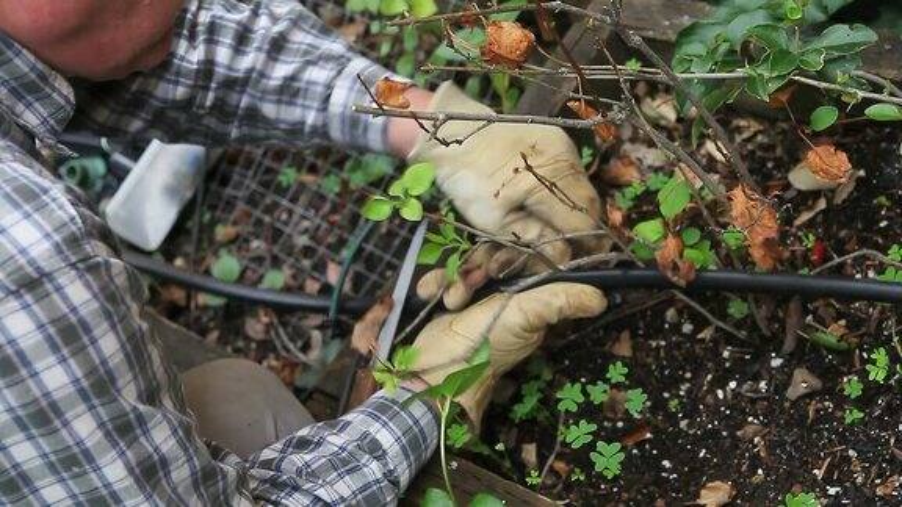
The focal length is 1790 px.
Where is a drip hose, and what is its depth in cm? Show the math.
Location: (238, 288)
Endpoints: (122, 257), (360, 313)
Apparent size = sqrt((360 - 122)**2 + (313 - 257)**2) = 244 px
Actual size ~ 25.9 cm
Depth = focal length * actual size / apparent size = 1790 * 25.9 / 244 = 190.0 cm
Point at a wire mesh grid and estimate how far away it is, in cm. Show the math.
Location: (304, 218)
Endpoints: (215, 171), (396, 266)
Apparent size = sqrt((396 - 215)**2 + (266 - 171)**2) = 204 px
Actual size ~ 22.8 cm
Depth = focal length * actual size / apparent size = 1790 * 22.8 / 204 = 200.1 cm
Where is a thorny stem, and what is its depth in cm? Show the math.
Location: (481, 118)
Endpoints: (353, 108), (606, 121)
Apparent size = sqrt((606 - 353)**2 + (121 - 108)**2) = 253 px
Actual size ~ 20.5 cm
Depth = focal length * actual size / apparent size = 1790 * 20.5 / 253 = 145.0 cm
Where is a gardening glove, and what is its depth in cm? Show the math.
Location: (506, 193)
Endpoints: (450, 82), (544, 269)
Apparent size = sqrt((544 - 450)**2 + (269 - 82)**2) = 209 px
Actual size ~ 19.3 cm
Depth = focal length * actual size / apparent size = 1790 * 19.3 / 209 = 165.3 cm
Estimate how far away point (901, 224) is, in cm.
160.2
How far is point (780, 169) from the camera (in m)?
1.68
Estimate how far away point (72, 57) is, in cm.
149.5
